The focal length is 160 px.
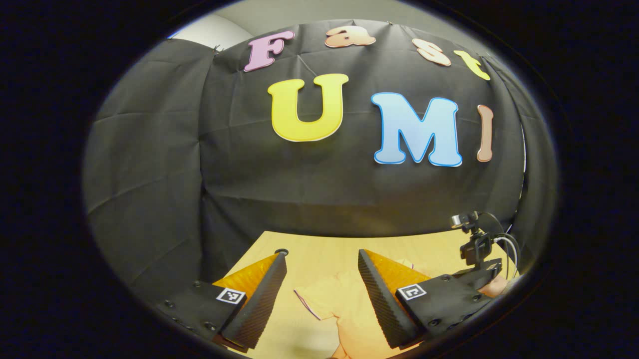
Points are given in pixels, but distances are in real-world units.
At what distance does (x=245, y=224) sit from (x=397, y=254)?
0.77 meters

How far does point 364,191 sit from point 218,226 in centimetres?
88.3

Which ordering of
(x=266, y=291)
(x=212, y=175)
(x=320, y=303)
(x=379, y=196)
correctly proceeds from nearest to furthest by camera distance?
(x=266, y=291), (x=320, y=303), (x=379, y=196), (x=212, y=175)

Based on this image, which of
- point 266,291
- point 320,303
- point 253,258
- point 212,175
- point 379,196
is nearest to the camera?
point 266,291

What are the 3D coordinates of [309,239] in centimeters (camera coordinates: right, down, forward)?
(-4.5, 29.4, 68.4)

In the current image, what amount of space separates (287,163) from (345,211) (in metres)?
0.35

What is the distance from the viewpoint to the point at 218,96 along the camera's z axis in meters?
0.74

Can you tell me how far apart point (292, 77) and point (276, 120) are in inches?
11.73

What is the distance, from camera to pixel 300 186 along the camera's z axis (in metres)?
0.70

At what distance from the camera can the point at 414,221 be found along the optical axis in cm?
62.3

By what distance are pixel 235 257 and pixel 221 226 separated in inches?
10.24

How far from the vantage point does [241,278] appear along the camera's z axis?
0.09 m

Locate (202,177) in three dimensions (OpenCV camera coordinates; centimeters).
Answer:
(-74.0, -3.9, 81.7)

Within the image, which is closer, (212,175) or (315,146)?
(315,146)

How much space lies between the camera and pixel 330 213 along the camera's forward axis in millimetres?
686

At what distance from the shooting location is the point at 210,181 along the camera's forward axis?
0.81 m

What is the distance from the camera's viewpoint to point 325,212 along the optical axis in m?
0.69

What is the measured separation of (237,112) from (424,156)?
3.241 ft

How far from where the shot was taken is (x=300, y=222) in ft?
2.37

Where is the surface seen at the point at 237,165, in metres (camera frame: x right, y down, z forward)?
(-0.427, -0.104, 0.758)

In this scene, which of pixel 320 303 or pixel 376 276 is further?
pixel 320 303

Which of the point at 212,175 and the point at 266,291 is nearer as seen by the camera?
the point at 266,291

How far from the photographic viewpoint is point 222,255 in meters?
0.84
